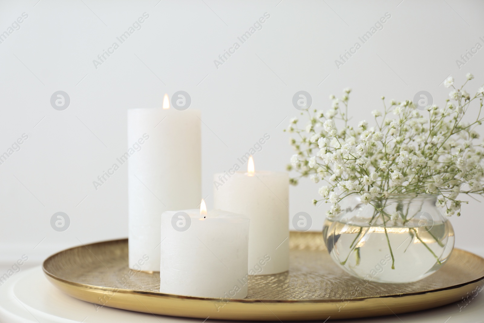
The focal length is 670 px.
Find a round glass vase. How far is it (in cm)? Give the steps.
Location: (389, 238)
Endpoints: (324, 239), (453, 237)
Size in the image = sqrt((453 - 324)^2 + (239 - 237)^2) = 129 px
Actual size: about 11.4 cm
Depth = focal length * actual size / size in the image = 670 * 11.4 / 129 = 59.2 cm
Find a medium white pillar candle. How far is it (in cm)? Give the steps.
Location: (159, 174)
Endpoints: (144, 270), (167, 96)
Size in the image = sqrt((167 - 144)^2 + (270 - 96)^2) = 176 px
Actual size: about 17.3 cm
Depth = focal length * actual size / size in the image = 670 * 17.3 / 176 = 65.9 cm
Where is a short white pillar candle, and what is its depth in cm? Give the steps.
Location: (260, 213)
Endpoints: (249, 159), (279, 271)
Size in the image = sqrt((279 - 249)^2 + (271 - 159)^2) = 116 px
Actual size: about 11.5 cm
Depth = focal length * actual size / size in the image = 670 * 11.5 / 116 = 66.4 cm
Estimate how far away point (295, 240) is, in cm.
80.3
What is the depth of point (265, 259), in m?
0.658
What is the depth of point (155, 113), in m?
0.655
